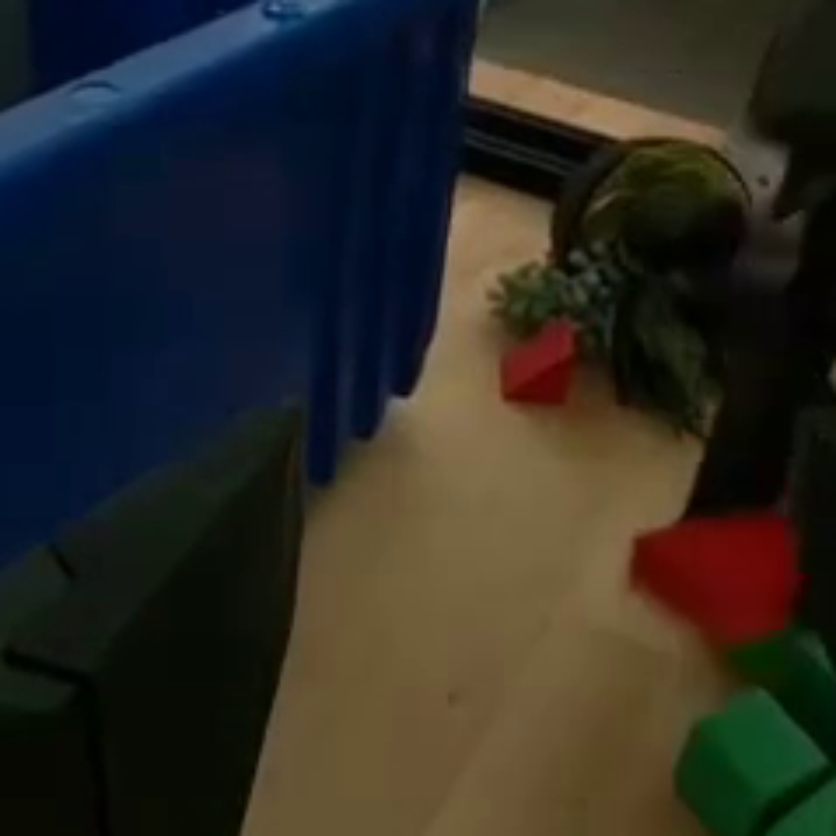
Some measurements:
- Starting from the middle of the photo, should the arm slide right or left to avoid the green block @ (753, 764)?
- left
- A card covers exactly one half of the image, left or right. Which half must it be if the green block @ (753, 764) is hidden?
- right
